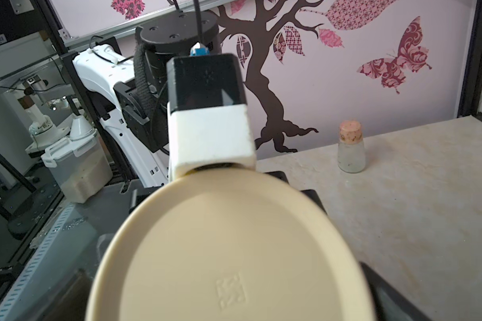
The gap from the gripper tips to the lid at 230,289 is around 23 millimetres.
